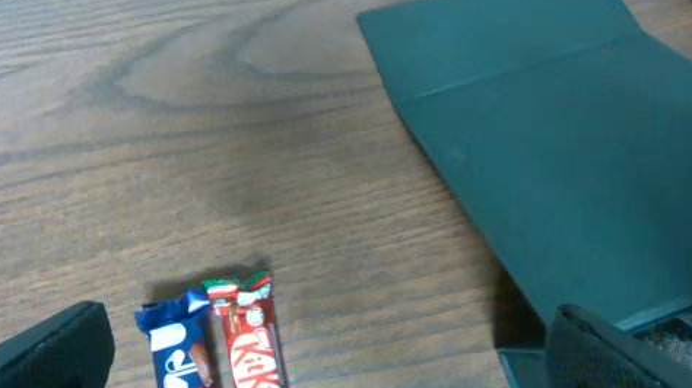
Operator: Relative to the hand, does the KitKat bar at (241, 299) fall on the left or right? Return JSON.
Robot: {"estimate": "left"}
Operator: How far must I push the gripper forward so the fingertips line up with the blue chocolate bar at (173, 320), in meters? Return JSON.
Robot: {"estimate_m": 0.124}
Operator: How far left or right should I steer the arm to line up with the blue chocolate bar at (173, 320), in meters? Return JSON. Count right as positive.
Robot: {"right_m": -0.083}
